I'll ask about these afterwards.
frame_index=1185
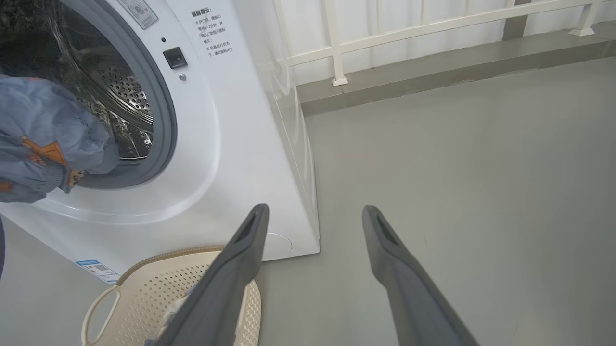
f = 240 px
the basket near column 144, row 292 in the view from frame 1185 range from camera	47.6 centimeters
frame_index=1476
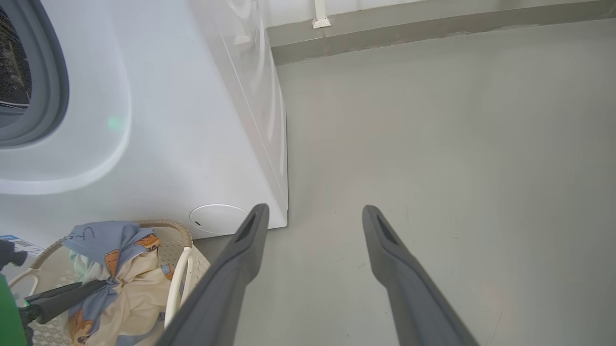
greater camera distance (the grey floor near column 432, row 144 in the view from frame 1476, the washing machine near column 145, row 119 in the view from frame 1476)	The grey floor
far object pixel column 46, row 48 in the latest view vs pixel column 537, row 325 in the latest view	Pixel column 537, row 325 in the latest view
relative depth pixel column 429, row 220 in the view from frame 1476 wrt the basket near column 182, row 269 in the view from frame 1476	13.4 centimeters
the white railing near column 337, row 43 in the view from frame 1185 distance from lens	95.4 centimeters
